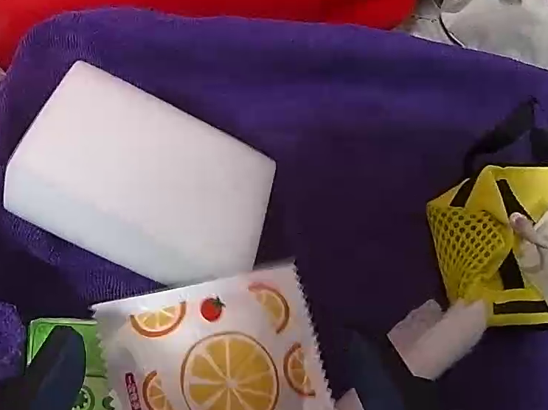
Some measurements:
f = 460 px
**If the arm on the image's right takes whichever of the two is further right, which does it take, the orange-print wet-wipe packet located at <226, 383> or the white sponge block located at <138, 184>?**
The orange-print wet-wipe packet.

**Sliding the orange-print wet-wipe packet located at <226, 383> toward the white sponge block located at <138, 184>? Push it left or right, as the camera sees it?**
Left.

